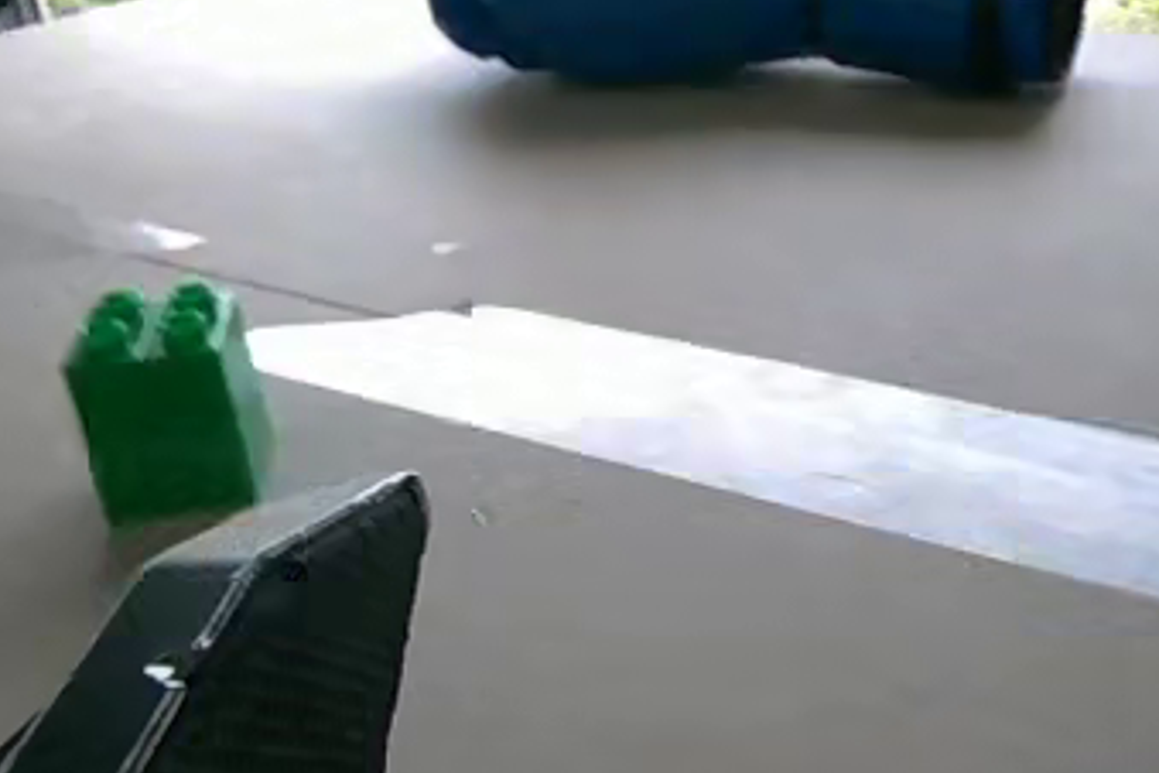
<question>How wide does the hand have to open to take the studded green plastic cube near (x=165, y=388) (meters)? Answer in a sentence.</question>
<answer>The span of the studded green plastic cube near (x=165, y=388) from edge to edge is 0.035 meters.</answer>
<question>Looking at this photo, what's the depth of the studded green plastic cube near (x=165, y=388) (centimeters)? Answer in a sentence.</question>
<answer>The studded green plastic cube near (x=165, y=388) appears at a camera distance of 27.8 centimeters.</answer>
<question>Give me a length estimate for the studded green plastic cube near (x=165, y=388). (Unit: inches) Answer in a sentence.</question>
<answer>The actual length of the studded green plastic cube near (x=165, y=388) is close to 1.9 inches.</answer>
